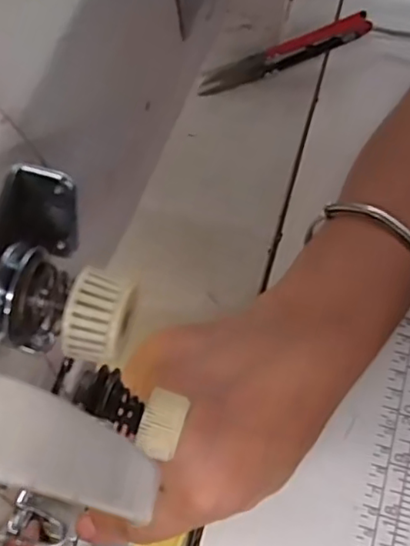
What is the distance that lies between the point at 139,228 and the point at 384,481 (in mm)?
184

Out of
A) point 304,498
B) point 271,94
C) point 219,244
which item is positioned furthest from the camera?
point 271,94

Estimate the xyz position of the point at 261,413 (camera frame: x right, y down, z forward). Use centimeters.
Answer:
(2.2, 5.5, 23.2)

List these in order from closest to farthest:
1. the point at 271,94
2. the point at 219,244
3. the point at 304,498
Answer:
the point at 304,498 < the point at 219,244 < the point at 271,94

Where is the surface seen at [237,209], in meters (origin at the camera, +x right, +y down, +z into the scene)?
(0.018, -0.035, 0.355)

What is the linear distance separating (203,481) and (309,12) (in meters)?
0.33

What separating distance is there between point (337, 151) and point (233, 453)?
0.776ft

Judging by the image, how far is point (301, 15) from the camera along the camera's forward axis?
428mm

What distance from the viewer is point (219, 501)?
0.22 meters

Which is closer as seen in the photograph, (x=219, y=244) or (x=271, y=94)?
(x=219, y=244)

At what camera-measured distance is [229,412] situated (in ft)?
0.75

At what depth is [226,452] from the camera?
0.721 ft

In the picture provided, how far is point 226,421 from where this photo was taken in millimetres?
225

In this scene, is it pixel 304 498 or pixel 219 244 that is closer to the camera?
pixel 304 498

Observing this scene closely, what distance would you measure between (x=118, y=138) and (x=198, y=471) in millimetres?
128

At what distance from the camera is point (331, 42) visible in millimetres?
379

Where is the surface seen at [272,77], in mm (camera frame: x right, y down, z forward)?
(40, -117, 383)

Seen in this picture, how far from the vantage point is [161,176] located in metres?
0.35

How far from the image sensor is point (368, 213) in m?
0.28

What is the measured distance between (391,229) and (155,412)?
15.4 cm

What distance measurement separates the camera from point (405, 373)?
0.31 m

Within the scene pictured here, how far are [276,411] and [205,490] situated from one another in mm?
42
